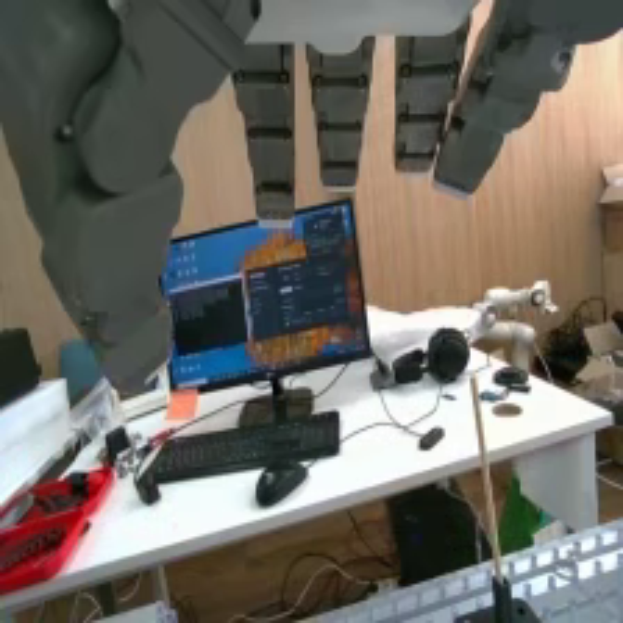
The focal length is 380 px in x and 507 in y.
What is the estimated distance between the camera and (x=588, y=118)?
2789mm

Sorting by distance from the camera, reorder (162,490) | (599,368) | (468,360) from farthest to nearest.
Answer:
(599,368) → (468,360) → (162,490)

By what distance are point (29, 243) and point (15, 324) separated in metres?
0.422

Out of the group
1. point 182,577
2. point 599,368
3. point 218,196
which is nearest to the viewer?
point 182,577

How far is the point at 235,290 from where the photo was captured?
3.347ft

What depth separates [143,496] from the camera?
2.495 feet

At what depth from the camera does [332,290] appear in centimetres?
100.7

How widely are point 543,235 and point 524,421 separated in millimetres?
2465

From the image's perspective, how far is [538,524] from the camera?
1105 mm

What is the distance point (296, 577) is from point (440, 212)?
192.1cm

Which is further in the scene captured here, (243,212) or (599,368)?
(243,212)

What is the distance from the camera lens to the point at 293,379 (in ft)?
3.988

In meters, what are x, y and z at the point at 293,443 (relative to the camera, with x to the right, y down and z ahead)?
(-0.048, 0.219, 0.829)

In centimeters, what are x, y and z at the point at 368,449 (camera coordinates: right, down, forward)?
(10.8, 21.5, 78.1)

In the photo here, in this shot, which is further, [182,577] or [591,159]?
[591,159]

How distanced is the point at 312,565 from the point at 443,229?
1.813m

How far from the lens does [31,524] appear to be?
2.303 ft

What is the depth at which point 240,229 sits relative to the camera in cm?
102.3

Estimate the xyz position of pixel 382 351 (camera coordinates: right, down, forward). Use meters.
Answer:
(0.192, 0.091, 1.098)

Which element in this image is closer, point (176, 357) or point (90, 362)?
point (176, 357)

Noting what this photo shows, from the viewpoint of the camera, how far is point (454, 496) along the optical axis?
106.9cm

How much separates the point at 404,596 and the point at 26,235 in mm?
3023

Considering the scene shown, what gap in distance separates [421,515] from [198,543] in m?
0.638
